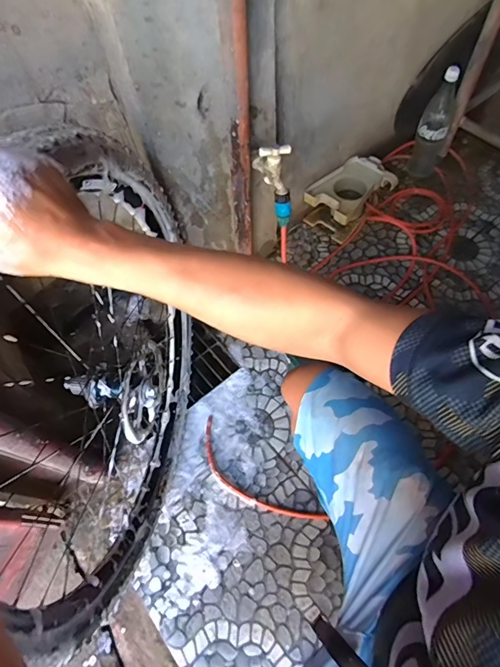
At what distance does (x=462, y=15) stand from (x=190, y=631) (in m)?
1.50

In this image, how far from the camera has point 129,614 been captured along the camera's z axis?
0.79 m

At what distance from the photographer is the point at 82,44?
58.8 centimetres

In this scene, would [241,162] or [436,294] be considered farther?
[436,294]

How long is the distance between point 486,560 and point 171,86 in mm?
716

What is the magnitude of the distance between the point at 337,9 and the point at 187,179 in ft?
1.62

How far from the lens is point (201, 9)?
23.25 inches

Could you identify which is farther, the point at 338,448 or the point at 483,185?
the point at 483,185

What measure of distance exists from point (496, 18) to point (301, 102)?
1.837 ft

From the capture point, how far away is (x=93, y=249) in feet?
0.99

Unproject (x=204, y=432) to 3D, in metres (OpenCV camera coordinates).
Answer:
(-0.109, 0.236, 0.947)

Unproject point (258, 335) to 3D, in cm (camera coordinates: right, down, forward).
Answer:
(0.8, 0.2, 36.2)

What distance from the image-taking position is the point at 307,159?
1.07 meters

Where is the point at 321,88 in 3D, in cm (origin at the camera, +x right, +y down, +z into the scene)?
(16.8, -57.8, 93.3)

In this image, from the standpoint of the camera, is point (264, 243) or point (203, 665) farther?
point (264, 243)

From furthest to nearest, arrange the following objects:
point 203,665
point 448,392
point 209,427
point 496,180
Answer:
point 496,180, point 209,427, point 203,665, point 448,392

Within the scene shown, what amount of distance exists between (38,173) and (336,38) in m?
0.88

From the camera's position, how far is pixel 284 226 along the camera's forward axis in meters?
0.85

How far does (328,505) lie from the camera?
0.61 metres

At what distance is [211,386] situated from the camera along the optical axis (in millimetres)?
1015

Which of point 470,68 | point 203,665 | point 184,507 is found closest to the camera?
point 203,665

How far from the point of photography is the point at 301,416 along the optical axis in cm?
66.5

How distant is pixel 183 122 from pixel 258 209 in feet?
1.14
